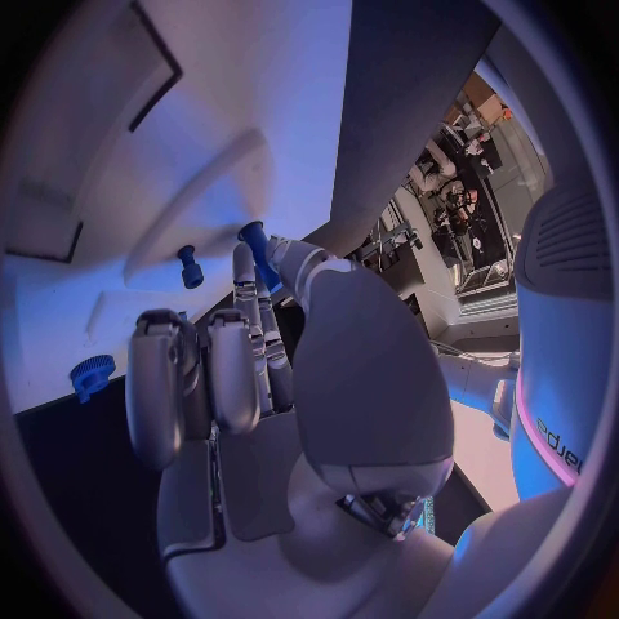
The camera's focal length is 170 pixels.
Can you tell me which is farther away, the surface at [248, 136] or the small blue peg at pixel [257, 252]?
the small blue peg at pixel [257, 252]

Does the surface at [440, 275] fall at a range of less than 4000 millimetres from the camera?
yes

Please give distance of the surface at [248, 136] from the small blue peg at pixel [257, 252].
67 millimetres

